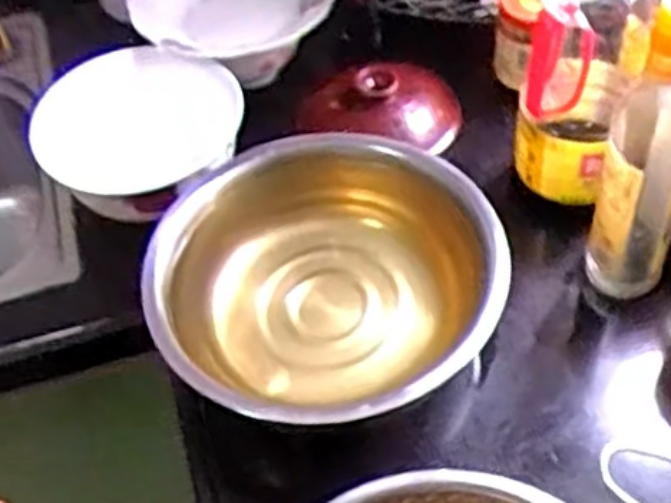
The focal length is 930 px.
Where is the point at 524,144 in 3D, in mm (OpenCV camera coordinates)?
(159, -91, 784)

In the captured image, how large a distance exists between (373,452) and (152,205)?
28.4 centimetres

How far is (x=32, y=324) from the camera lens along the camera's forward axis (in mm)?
822

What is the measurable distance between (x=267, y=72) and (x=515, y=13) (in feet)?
0.83

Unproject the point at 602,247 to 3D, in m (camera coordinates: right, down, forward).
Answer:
(0.207, -0.003, 0.716)

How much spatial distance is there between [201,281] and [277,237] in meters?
0.07

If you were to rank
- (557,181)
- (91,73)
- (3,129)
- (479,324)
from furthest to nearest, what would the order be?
1. (3,129)
2. (91,73)
3. (557,181)
4. (479,324)

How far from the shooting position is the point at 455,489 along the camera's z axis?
0.59m

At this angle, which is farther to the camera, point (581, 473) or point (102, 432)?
point (102, 432)

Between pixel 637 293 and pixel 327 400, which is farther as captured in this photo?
pixel 637 293

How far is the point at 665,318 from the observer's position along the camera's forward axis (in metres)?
0.75

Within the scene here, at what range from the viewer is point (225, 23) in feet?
3.05

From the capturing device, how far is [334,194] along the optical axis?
2.545 feet

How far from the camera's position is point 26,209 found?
118.4 centimetres

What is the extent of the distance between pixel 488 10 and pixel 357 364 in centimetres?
42.8

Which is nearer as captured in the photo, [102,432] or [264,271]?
[264,271]

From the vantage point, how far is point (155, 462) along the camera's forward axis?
84.0 centimetres

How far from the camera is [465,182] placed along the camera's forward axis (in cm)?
75.0

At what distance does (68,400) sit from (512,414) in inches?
15.11

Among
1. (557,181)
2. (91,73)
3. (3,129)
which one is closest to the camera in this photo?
(557,181)

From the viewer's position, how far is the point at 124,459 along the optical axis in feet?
2.76

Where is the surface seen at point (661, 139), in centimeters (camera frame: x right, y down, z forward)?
(23.7, -8.1, 67.2)

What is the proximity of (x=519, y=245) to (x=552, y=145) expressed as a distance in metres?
0.15
